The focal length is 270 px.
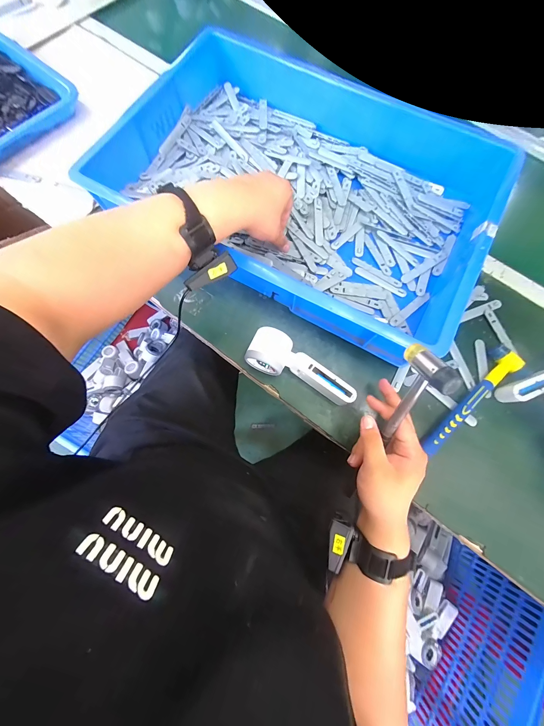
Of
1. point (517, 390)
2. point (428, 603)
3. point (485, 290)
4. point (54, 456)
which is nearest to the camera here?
point (54, 456)

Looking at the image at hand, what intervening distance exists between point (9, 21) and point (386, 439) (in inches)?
45.25

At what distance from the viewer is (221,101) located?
539mm

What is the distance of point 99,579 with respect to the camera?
180mm

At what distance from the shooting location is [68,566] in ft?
0.568

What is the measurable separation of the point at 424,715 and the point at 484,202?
1.283m

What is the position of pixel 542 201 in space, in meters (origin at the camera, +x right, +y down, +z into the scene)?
(0.899, -0.537, 0.890)

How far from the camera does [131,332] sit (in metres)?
1.192

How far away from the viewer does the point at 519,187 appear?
3.167ft

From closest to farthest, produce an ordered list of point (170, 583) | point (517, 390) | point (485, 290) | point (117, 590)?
point (117, 590) < point (170, 583) < point (517, 390) < point (485, 290)

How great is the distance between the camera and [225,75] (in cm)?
53.6

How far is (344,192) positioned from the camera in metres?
0.495

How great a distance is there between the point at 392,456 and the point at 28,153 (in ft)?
2.771

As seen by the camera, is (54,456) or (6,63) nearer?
(54,456)

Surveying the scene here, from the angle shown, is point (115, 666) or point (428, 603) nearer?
point (115, 666)

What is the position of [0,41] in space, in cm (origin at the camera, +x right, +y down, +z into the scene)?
(-57.7, -68.3, 57.0)

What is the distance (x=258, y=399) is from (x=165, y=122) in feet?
2.922

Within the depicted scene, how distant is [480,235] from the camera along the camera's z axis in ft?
1.273

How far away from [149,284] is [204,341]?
0.147m

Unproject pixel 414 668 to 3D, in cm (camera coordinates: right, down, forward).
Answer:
(43.4, 93.1, 81.7)

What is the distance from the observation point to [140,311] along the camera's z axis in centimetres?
119.9

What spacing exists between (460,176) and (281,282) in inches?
16.37
